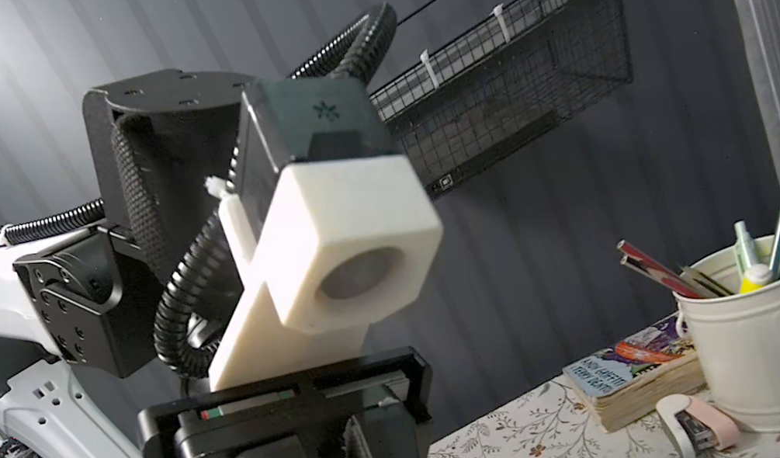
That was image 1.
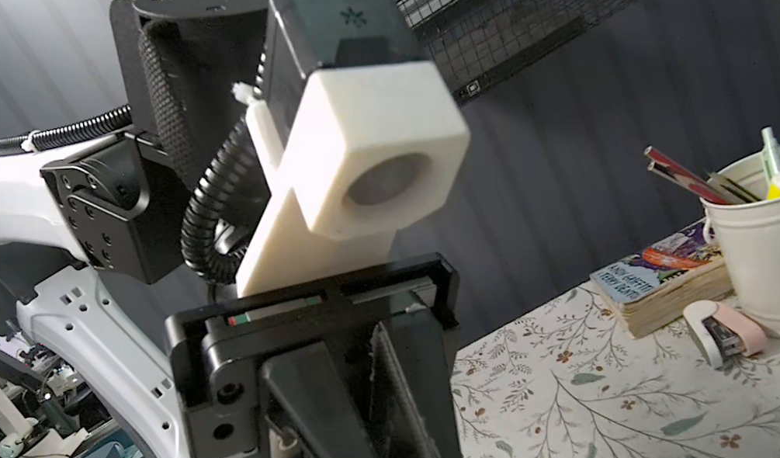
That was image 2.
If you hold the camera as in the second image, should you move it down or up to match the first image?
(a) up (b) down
(a) up
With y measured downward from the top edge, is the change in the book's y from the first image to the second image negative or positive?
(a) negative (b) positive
(a) negative
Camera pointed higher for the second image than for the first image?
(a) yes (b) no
(b) no
